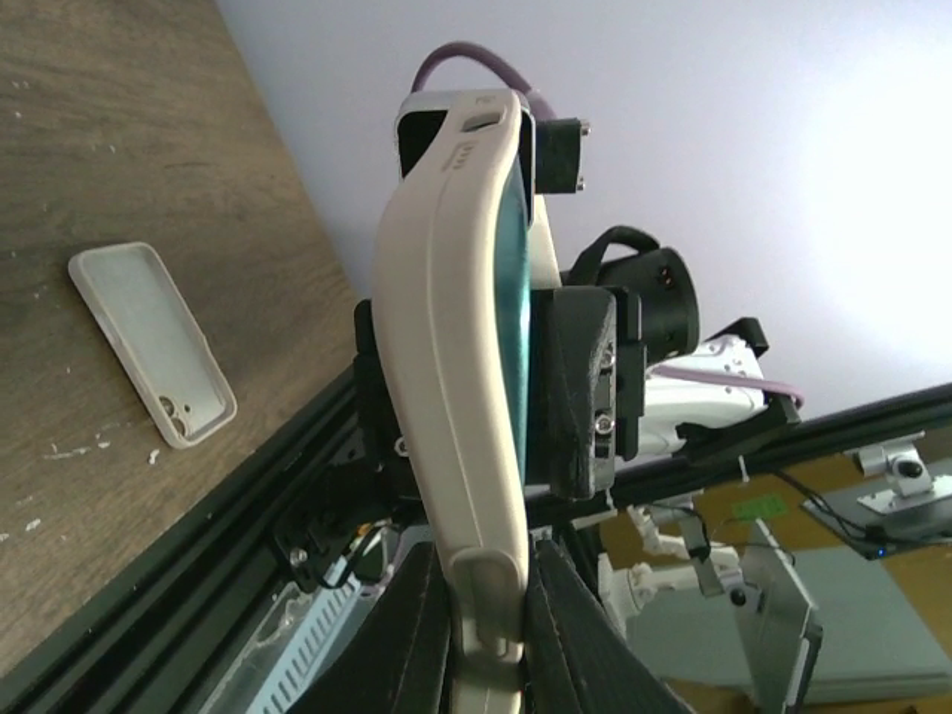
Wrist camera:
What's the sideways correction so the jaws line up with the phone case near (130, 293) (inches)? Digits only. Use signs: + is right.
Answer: -10.1
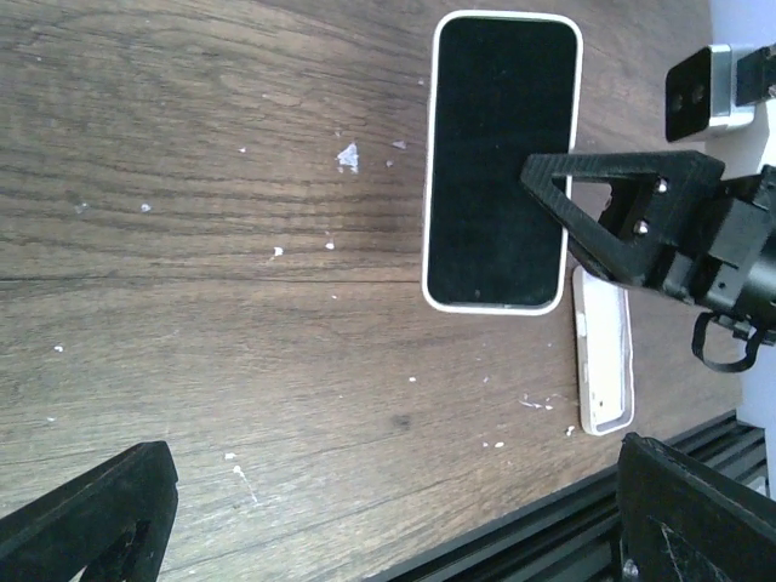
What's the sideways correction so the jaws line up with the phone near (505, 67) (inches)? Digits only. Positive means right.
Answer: 2.2
